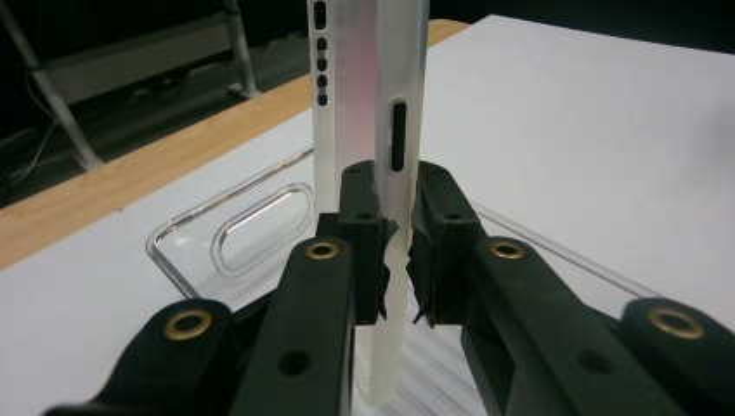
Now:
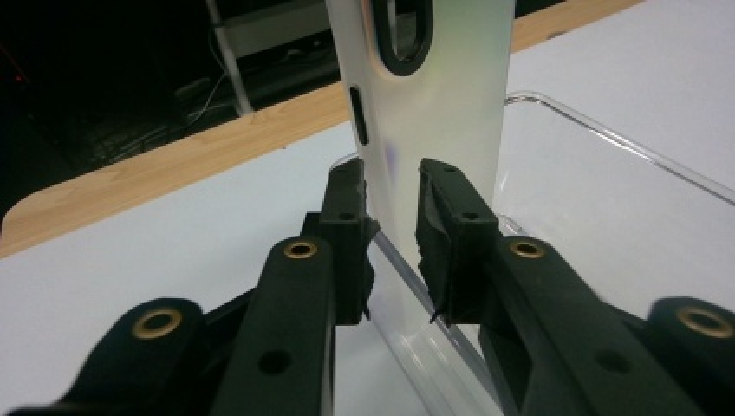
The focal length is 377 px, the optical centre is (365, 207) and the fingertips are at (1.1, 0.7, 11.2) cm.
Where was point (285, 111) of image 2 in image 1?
[122, 168]
